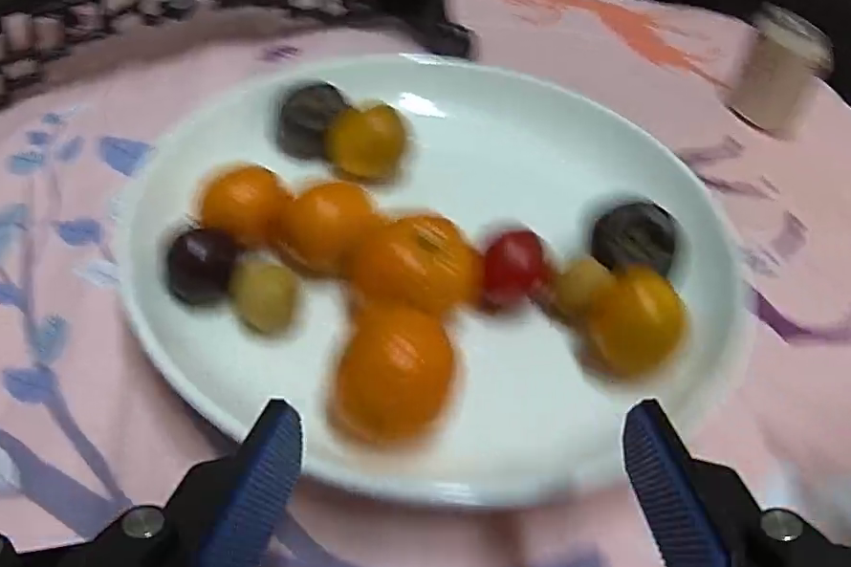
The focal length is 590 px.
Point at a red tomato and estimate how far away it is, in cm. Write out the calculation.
Position in the image: (515, 267)
Endpoints: (515, 228), (515, 306)
Size in the image = 306 - 228 = 78 px
Physical size ≈ 2.9 cm
Depth = focal length · physical size / size in the image = 590 · 2.9 / 78 = 21.9 cm
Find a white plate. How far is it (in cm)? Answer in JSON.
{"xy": [505, 146], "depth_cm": 31.1}
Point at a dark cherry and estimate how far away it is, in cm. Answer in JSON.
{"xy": [202, 258], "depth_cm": 19.1}
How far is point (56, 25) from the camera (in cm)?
27.1
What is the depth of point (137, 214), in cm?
19.8
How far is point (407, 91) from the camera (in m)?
0.32
